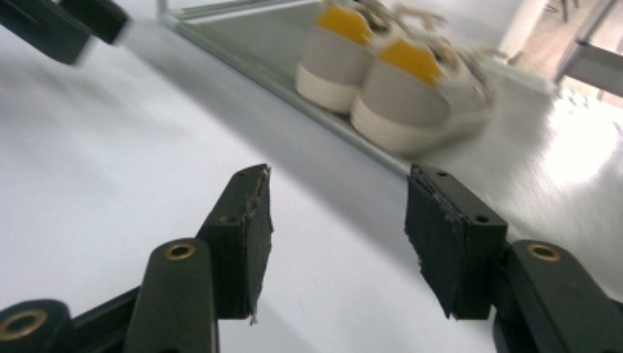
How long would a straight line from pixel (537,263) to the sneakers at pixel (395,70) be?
17.7 cm
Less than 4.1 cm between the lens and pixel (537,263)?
no
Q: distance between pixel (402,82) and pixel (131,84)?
20.7 cm
